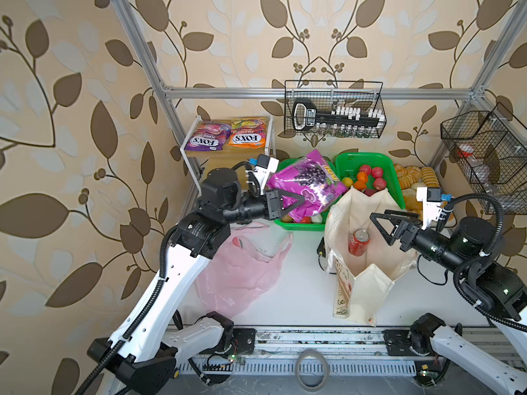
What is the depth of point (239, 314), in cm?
77.8
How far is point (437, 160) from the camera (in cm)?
116.9
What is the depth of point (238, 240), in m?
0.956
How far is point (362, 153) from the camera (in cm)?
117.3
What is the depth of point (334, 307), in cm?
81.9
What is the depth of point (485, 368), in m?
0.521
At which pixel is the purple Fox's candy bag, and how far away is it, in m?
(205, 136), 0.844 m
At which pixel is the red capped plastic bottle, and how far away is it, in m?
(466, 150), 0.817 m
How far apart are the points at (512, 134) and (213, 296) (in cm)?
105.2
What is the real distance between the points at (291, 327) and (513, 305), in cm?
58.4
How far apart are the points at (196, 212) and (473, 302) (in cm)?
54.4
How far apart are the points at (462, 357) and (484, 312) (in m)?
0.240
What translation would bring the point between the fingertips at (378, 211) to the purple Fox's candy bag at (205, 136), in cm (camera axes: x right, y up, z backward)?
-51.9, 24.5, -25.8
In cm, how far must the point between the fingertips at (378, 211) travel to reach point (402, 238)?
8.1
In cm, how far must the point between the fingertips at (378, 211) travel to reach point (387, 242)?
9.7
